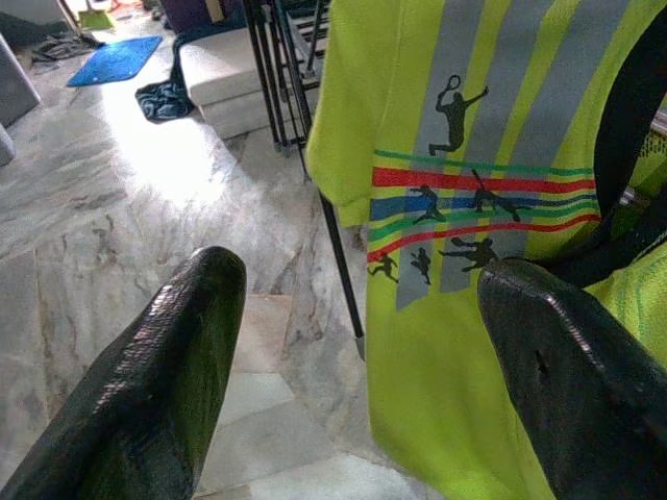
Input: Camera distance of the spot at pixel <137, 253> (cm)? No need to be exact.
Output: 113 cm
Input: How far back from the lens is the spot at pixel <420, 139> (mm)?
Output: 212 mm
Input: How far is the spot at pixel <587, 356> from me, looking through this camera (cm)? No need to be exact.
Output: 6 cm
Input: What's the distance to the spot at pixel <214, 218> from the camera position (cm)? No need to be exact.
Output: 119 cm
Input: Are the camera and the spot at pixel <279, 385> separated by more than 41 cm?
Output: yes
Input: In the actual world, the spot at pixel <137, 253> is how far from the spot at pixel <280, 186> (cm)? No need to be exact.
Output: 43 cm
